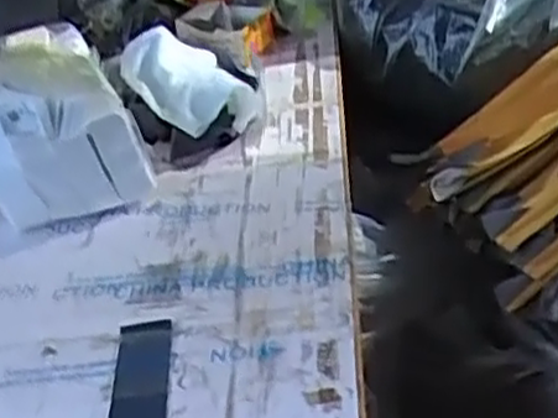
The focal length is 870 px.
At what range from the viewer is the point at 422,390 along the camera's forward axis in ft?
2.748

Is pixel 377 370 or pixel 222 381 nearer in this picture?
pixel 222 381

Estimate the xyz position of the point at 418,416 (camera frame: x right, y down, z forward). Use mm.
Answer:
(133, 198, 827)

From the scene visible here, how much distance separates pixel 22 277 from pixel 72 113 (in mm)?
138

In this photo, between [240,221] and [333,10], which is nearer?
[240,221]

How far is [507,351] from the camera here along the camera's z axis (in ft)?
2.754

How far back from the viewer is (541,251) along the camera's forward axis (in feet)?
2.711

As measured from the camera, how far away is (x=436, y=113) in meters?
1.000

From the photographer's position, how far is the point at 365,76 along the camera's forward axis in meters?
1.017

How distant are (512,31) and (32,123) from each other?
1.672 ft

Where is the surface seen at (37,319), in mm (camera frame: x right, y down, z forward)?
(-182, 84, 670)

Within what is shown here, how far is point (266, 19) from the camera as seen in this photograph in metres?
0.980

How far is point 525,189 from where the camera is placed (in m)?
0.867

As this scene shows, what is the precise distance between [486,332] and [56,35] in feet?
1.724

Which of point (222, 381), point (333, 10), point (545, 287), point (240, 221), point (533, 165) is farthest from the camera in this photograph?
point (333, 10)

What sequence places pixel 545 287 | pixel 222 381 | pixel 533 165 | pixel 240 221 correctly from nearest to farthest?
pixel 222 381, pixel 240 221, pixel 545 287, pixel 533 165

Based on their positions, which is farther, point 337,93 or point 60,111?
point 337,93

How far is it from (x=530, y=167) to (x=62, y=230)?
46.3 cm

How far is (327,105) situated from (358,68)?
0.550 feet

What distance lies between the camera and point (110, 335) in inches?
25.20

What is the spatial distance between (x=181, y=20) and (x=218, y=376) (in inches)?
20.89

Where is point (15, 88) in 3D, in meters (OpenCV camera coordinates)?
(-0.218, -0.100, 0.739)

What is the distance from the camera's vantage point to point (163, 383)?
0.591 meters
